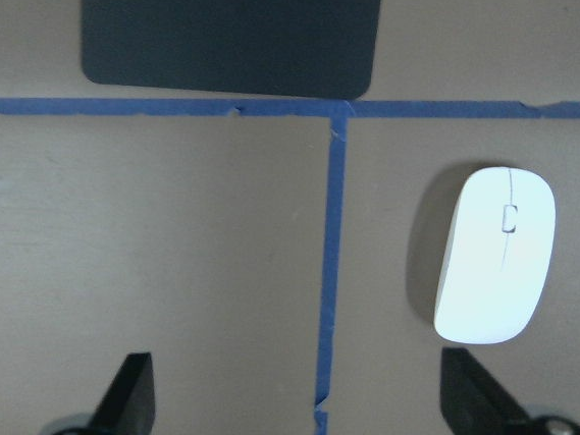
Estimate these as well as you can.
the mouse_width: 6cm.
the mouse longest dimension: 11cm.
